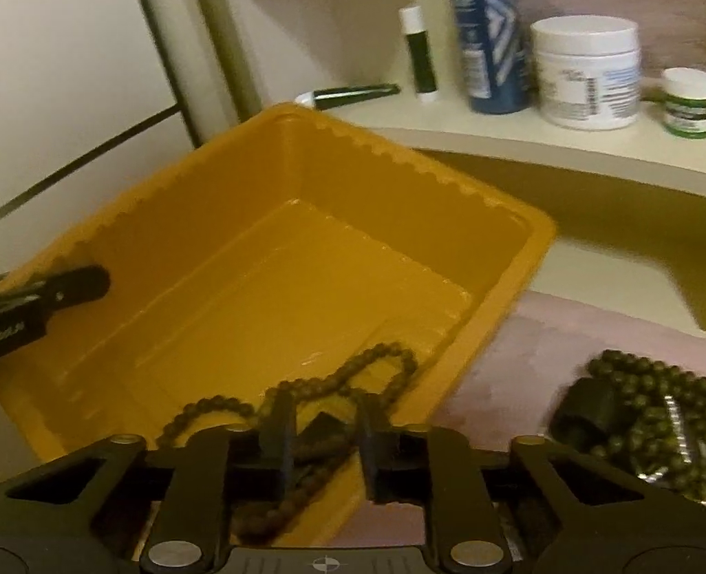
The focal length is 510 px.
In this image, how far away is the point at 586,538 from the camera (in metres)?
0.06

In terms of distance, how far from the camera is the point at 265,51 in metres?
0.36

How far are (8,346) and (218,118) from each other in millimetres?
412

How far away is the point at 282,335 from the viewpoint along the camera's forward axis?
0.965 ft

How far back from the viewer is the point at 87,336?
275 millimetres

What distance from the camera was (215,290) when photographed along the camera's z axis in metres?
0.32

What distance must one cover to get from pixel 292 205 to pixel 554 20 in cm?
22.2

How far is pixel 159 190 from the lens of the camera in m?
0.29

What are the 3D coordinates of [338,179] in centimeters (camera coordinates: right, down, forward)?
(-0.9, -7.2, 34.3)

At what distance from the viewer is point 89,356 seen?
0.903ft

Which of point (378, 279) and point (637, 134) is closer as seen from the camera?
point (637, 134)

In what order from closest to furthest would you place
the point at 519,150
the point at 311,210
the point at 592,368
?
the point at 592,368 → the point at 519,150 → the point at 311,210

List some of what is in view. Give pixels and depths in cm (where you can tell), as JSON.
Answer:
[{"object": "cream shelf", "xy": [636, 157], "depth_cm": 22.6}, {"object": "pearl strand", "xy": [685, 426]}, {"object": "blue spray bottle", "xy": [482, 6], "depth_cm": 25.9}, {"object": "dark brown bead strand", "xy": [354, 371]}, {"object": "ribbed orange plastic tray", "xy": [203, 206], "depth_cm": 31.6}, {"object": "lip balm", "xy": [416, 47], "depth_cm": 32.5}]

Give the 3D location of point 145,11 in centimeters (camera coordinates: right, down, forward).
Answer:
(-23.0, -31.0, 48.4)

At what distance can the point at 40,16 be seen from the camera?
39.0cm

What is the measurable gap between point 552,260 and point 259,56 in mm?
262

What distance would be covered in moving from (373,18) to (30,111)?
1.126 ft

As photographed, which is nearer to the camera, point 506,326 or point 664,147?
point 664,147
